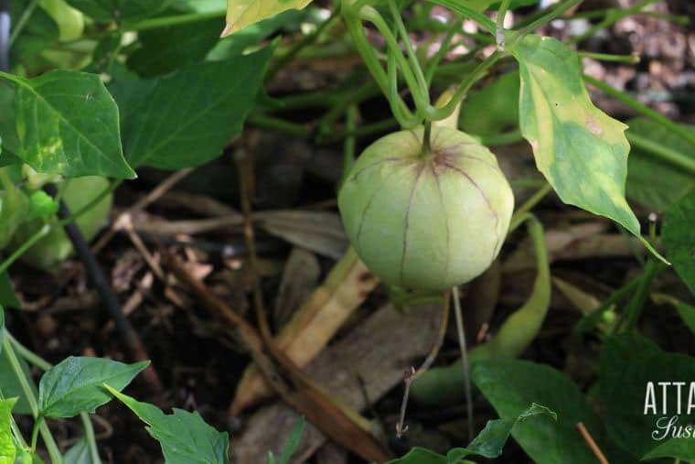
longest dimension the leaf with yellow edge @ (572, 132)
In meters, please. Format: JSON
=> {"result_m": 0.058}
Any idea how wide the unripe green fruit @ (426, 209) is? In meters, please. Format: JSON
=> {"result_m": 0.043}
